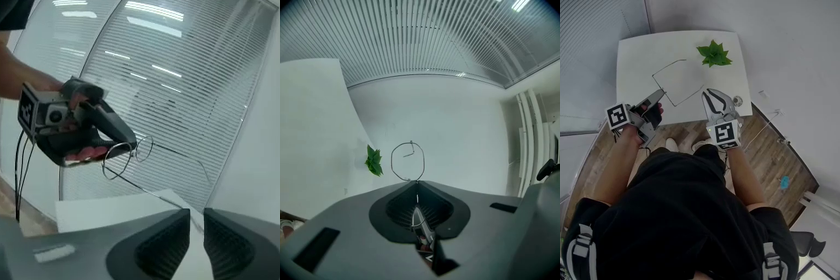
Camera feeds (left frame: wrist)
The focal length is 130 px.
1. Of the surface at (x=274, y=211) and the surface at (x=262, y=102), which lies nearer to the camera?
the surface at (x=274, y=211)
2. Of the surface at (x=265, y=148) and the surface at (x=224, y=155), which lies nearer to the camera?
the surface at (x=265, y=148)
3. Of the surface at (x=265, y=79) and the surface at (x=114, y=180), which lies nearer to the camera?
the surface at (x=265, y=79)
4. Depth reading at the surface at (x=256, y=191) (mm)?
456 mm
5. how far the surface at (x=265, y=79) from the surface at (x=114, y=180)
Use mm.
1103 mm
